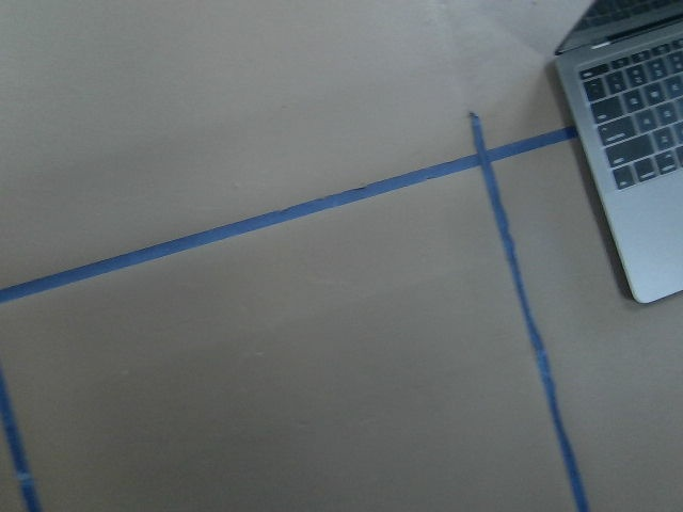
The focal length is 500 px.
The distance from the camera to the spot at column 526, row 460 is 39.3 cm.
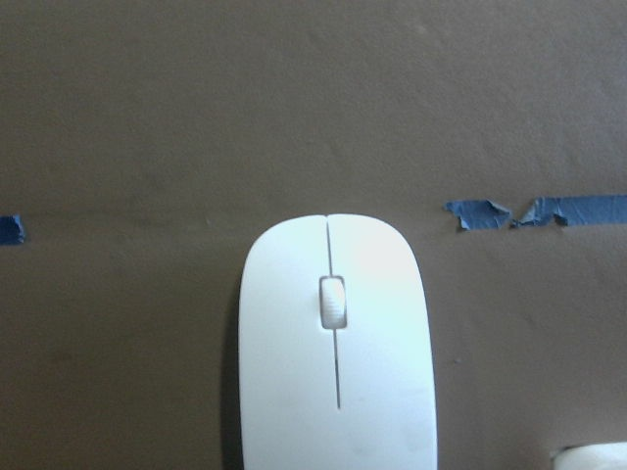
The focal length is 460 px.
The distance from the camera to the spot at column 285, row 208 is 15.3 cm.
